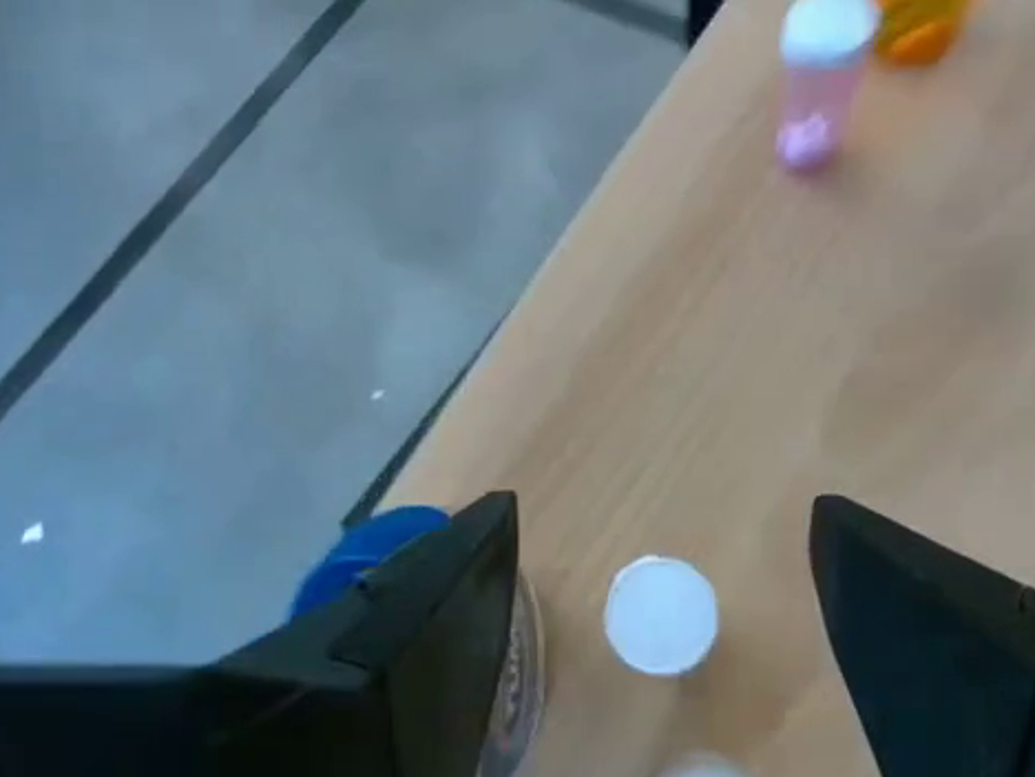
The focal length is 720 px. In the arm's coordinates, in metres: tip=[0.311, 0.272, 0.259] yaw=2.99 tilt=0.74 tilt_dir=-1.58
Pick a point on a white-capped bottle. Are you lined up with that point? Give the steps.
White-capped bottle: pixel (657, 614)
Where the gripper would land, going straight down: (693, 583)
Gap right in the image ≈ -0.008 m
Gap up in the image ≈ -0.006 m
Image right, in the arm's axes = (cos(yaw), sin(yaw)) = (cos(2.99), sin(2.99)) = (-0.989, 0.151)
Image up, in the arm's axes = (-sin(yaw), cos(yaw)) = (-0.151, -0.989)
Move = gap right · image right + gap up · image up = -0.008 · (-0.989, 0.151) + (-0.006) · (-0.151, -0.989) = (0.009, 0.005) m
Goal = tip + move = (0.311, 0.272) + (0.009, 0.005) = (0.320, 0.277) m
Length of the move = √(0.009² + 0.005²) = 0.010 m
Lined up (within 0.02 m)? 0.010 < 0.02, so yes
